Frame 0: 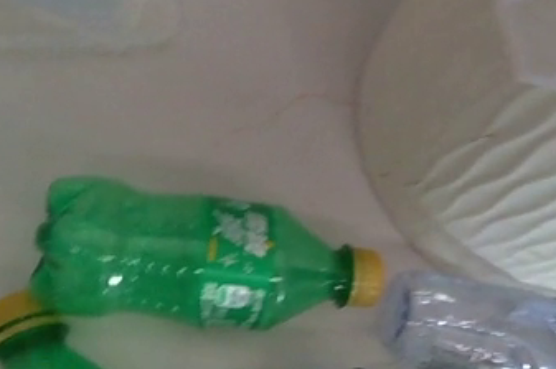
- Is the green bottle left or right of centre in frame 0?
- left
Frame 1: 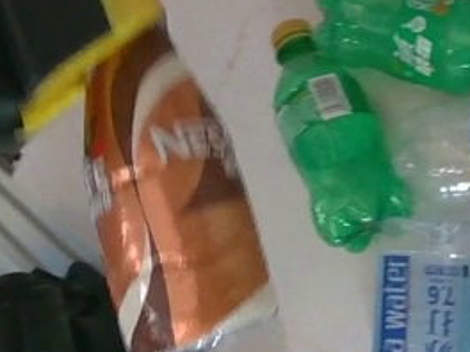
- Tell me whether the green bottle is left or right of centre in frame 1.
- right
